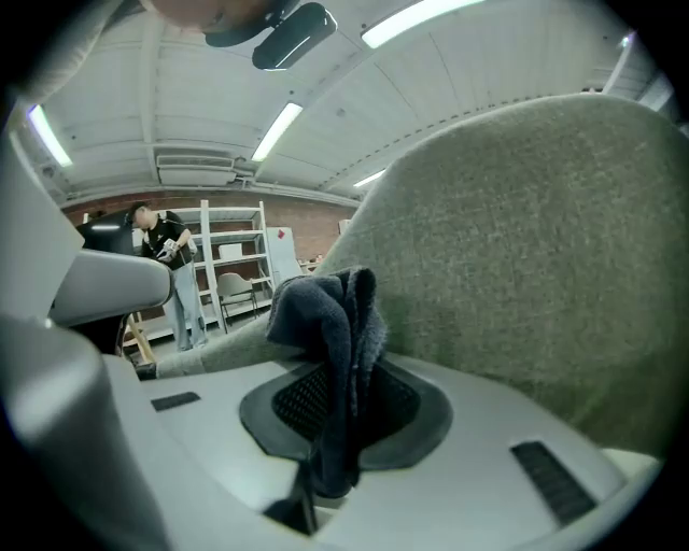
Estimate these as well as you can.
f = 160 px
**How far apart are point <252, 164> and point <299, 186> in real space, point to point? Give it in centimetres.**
169.5

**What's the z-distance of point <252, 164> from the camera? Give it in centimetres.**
259.1

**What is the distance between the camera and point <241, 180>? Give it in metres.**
2.634

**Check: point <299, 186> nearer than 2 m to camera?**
no

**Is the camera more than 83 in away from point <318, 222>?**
yes

